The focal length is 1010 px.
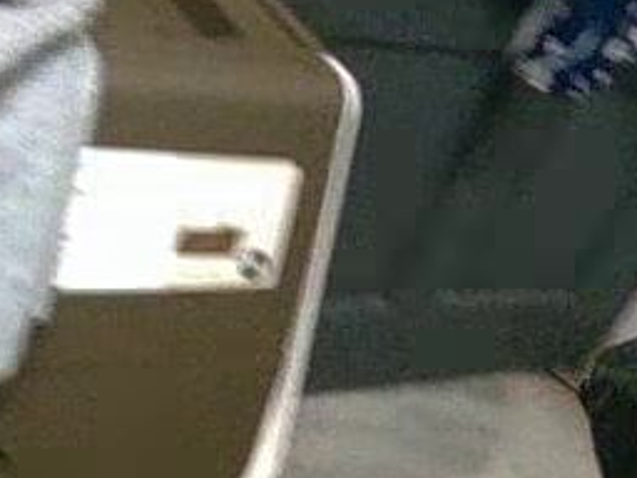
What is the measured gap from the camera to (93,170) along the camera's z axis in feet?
1.048

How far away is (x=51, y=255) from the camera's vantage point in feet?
0.978

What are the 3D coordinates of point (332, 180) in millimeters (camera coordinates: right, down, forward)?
(4, -22, 387)

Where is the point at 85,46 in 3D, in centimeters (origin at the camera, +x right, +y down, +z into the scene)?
(-7.0, -5.8, 30.1)

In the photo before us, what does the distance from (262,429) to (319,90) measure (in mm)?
142

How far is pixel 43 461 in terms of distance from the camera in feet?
1.164

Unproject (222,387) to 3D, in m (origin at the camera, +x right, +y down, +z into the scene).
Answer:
(-0.038, 0.059, 0.394)

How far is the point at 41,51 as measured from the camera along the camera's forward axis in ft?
0.951

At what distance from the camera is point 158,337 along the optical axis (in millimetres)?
363

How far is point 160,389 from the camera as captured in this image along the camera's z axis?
1.228 feet

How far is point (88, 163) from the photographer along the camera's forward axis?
1.040 ft

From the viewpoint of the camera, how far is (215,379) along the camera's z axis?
0.390m

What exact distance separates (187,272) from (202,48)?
0.079m

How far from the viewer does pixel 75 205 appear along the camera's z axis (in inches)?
12.57
